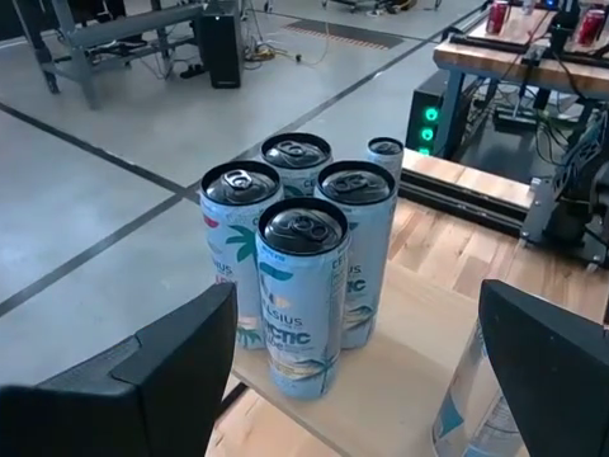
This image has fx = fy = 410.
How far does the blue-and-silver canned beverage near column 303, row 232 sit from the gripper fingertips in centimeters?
13.1 centimeters

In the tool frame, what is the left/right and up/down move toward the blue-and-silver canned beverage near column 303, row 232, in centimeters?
left by 1.9 centimeters / down by 2.6 centimeters

